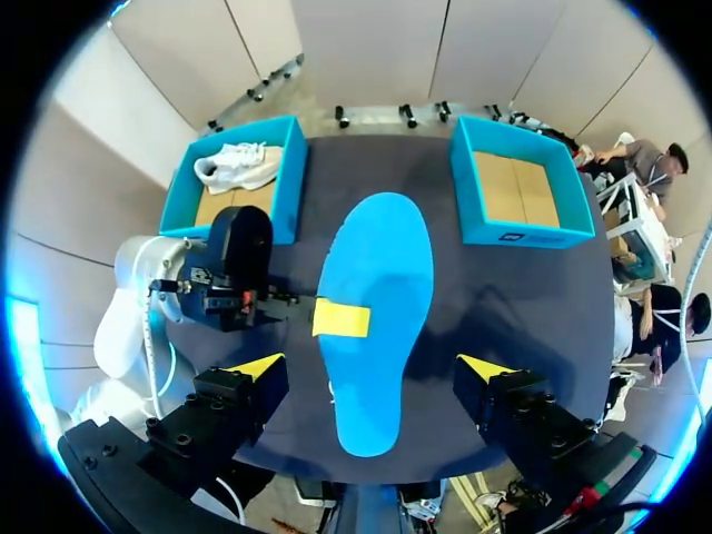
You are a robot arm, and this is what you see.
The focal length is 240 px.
Q1. Quick check: width of the insole at (384, 302) in centimetres? Return JSON.
A1. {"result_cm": 7.8}

Q2. I'd like the distance from the camera to the insole at (384, 302). Use centimetres. Return JSON.
A2. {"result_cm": 17.4}

